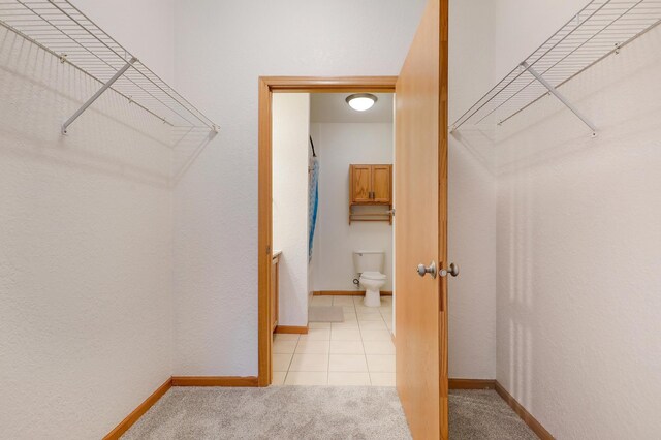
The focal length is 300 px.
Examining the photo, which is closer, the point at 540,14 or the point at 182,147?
the point at 540,14

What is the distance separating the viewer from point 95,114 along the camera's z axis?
1.37 m

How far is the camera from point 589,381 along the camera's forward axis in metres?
1.23

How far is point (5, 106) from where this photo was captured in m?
1.01

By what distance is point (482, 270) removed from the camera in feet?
6.36

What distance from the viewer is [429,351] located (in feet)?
4.06

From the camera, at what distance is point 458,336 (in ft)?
6.40

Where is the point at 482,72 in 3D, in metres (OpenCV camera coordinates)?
(0.97, -0.94, 1.94)

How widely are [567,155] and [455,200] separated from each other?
0.66 meters

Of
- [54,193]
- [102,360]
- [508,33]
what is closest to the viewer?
[54,193]

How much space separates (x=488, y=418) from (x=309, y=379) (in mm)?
1082

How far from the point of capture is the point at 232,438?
1503mm

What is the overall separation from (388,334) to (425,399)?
1.70m

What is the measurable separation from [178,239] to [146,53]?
1096mm

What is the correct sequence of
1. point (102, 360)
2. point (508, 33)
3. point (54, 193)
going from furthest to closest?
point (508, 33)
point (102, 360)
point (54, 193)

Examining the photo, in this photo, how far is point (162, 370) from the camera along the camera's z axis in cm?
187

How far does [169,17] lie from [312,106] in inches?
85.2

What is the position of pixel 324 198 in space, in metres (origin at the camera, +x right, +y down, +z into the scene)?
(-0.09, -0.32, 4.58)

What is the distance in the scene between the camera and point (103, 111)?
1413mm

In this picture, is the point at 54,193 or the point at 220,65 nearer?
the point at 54,193

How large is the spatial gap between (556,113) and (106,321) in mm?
2323

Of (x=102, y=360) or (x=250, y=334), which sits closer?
(x=102, y=360)

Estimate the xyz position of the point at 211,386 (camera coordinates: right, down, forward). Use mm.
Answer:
(-767, 1073, 1958)
